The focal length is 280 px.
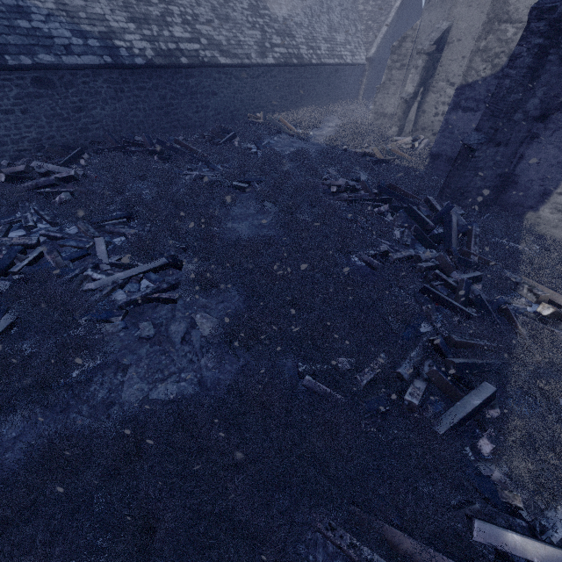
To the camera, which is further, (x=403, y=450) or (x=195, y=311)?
(x=195, y=311)

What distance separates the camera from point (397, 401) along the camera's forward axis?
4.02m

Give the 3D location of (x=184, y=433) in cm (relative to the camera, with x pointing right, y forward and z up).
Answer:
(-120, 349, -189)

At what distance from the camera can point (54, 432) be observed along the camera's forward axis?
3.29 m

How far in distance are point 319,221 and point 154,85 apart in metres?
9.64

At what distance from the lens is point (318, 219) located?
8250 mm

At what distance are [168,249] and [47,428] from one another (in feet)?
12.5

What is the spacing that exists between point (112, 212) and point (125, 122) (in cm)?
589

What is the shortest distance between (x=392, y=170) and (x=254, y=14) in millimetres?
12660

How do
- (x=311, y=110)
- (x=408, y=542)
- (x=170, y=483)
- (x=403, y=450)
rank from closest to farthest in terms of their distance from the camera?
(x=408, y=542), (x=170, y=483), (x=403, y=450), (x=311, y=110)

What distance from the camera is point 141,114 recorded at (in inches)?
456

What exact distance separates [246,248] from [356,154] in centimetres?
811

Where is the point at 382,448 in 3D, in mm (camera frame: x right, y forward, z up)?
(1317, 3648, -2172)

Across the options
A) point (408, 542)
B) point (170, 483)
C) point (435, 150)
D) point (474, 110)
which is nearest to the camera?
point (408, 542)

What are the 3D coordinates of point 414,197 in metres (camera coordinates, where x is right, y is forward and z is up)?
(4.46, 9.37, 2.80)

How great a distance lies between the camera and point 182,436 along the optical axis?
348cm

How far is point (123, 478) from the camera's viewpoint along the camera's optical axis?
305cm

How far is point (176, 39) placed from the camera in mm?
11891

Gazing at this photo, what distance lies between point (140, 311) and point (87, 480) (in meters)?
2.77

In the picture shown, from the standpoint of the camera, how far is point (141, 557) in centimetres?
277

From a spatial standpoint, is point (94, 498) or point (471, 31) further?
point (471, 31)

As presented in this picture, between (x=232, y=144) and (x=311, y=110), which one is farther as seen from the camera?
(x=311, y=110)

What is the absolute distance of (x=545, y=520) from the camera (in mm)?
3191
